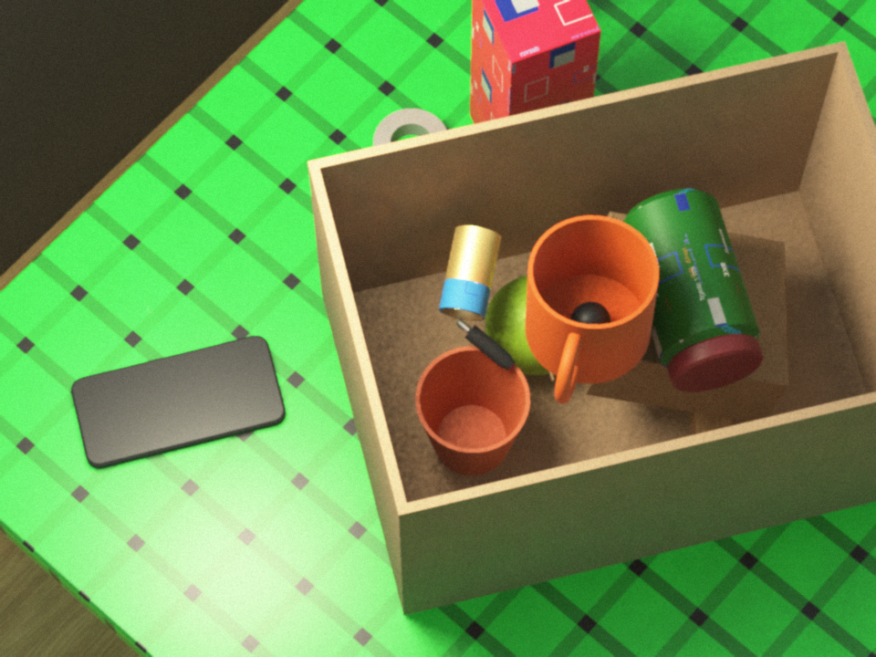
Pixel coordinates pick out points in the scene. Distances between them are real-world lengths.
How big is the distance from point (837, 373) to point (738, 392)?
0.12 m

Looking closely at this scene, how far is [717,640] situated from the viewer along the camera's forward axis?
185.0 centimetres

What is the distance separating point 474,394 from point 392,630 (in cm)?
18.4

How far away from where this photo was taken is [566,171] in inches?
72.90

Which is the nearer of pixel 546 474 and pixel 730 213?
pixel 546 474

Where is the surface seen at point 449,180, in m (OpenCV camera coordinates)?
(0.008, -0.104, 1.818)

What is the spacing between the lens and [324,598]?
186.2cm

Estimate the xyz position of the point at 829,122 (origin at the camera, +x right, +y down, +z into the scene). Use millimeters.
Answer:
(279, -147, 1853)

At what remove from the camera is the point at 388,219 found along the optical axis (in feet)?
6.07

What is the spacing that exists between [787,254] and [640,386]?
7.79 inches

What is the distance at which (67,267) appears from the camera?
6.446ft

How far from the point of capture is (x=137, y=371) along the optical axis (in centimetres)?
192.2

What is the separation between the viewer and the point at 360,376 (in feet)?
5.62

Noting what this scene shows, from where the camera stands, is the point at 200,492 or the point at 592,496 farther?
the point at 200,492

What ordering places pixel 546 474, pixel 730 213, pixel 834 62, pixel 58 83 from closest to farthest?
pixel 546 474, pixel 834 62, pixel 730 213, pixel 58 83

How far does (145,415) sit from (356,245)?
0.663 feet

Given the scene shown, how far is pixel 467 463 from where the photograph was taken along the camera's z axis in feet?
6.08
